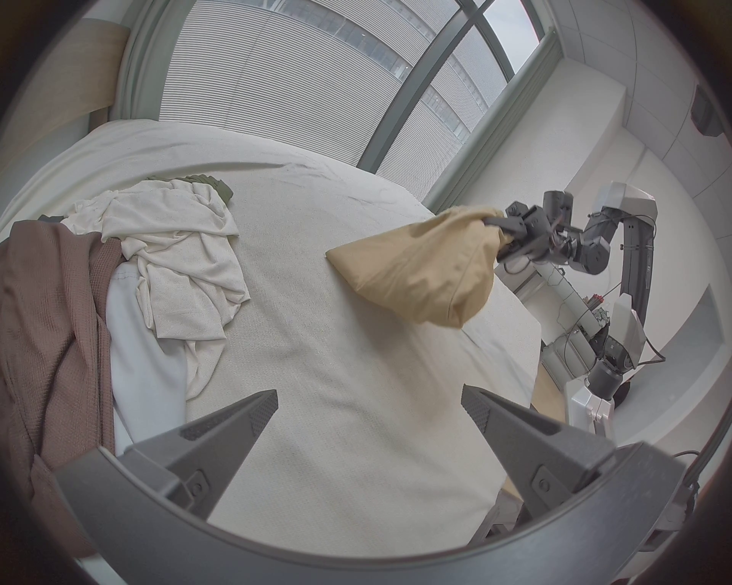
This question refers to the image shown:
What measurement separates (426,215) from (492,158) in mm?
1360

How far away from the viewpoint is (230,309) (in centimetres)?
18.0

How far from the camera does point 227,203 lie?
279 mm

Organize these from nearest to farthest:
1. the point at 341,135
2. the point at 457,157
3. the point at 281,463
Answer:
1. the point at 281,463
2. the point at 341,135
3. the point at 457,157

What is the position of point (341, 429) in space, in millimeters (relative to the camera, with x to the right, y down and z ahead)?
(-24, 128, 161)

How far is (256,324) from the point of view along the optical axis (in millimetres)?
192

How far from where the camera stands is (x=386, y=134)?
3.724 feet

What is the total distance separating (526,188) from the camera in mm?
1378

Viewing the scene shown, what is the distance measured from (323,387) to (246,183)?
0.45m

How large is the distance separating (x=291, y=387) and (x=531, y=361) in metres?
0.68

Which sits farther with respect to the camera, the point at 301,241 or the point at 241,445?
the point at 301,241

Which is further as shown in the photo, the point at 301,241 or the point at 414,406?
the point at 301,241

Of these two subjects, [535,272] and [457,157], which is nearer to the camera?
[457,157]

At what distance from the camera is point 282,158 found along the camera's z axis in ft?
1.94

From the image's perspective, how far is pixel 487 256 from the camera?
19.3 cm

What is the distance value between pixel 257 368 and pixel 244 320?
5.5 centimetres

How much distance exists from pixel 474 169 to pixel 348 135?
122.0cm

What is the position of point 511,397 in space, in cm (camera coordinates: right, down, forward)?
(29.9, 21.5, 31.9)

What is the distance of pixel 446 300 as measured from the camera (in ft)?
0.63

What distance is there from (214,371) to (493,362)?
475 millimetres

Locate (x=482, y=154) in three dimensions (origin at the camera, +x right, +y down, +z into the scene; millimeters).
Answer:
(1074, -1287, 1438)

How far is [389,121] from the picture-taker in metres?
1.09

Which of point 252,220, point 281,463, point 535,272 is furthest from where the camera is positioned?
point 535,272
